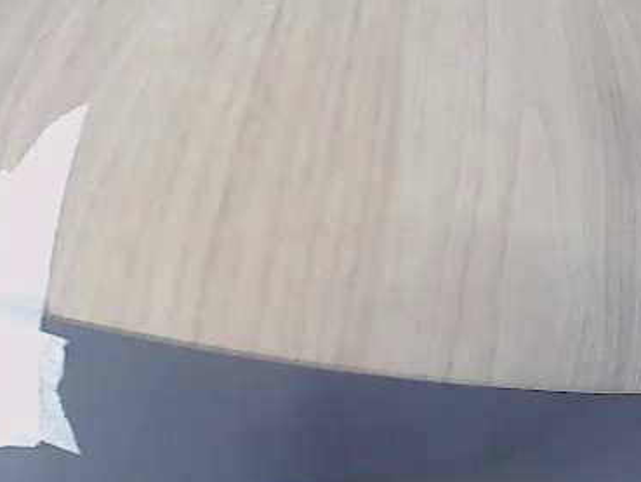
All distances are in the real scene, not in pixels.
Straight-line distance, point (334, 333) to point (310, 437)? approximately 2.5cm
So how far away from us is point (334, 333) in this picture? approximately 11.1cm
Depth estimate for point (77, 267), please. approximately 10.6cm
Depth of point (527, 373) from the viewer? approximately 11.4cm
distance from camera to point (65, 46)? approximately 11.3cm
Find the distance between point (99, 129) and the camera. approximately 11.1cm
